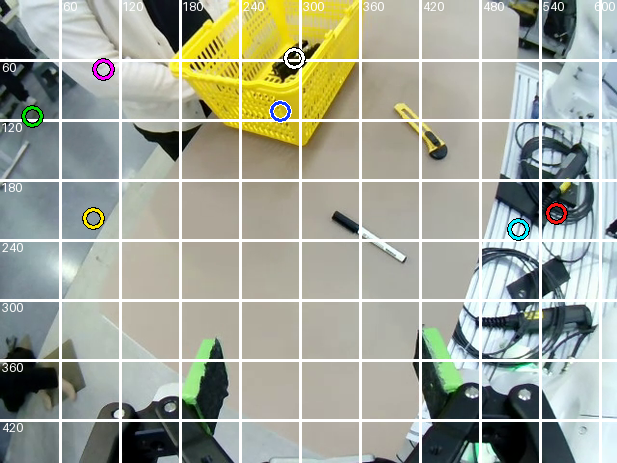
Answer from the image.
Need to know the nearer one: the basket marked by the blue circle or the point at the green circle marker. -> the basket marked by the blue circle
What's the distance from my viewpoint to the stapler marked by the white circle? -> 699 mm
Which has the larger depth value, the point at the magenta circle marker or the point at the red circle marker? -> the point at the red circle marker
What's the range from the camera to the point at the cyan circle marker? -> 655 mm
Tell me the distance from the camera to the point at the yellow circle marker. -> 1812 mm
